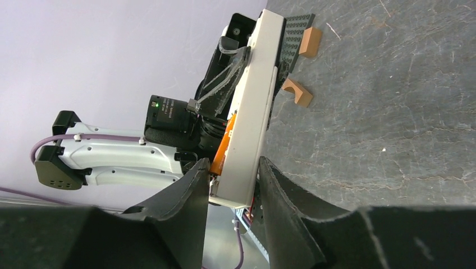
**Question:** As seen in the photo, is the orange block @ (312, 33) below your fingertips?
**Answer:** Nope.

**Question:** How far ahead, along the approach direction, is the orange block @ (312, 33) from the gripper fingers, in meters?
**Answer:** 0.361 m.

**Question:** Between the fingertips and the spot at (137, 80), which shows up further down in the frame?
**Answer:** The fingertips.

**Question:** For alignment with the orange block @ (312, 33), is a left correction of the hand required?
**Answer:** Nope.

